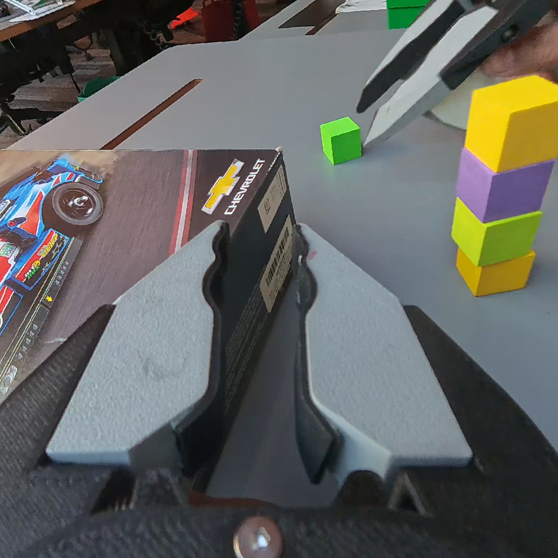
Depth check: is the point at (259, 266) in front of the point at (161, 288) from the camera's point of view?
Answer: No.
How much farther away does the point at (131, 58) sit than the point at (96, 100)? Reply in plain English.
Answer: The difference in camera distance, the point at (131, 58) minus the point at (96, 100), is 1.688 metres.
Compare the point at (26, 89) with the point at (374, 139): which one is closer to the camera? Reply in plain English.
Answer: Of the point at (26, 89) and the point at (374, 139), the shallower in depth is the point at (374, 139).
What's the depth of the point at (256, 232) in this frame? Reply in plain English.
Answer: The point at (256, 232) lies at roughly 0.191 metres from the camera.
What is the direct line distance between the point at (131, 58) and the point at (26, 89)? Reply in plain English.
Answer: The segment joining the point at (131, 58) and the point at (26, 89) has a length of 1.795 metres.
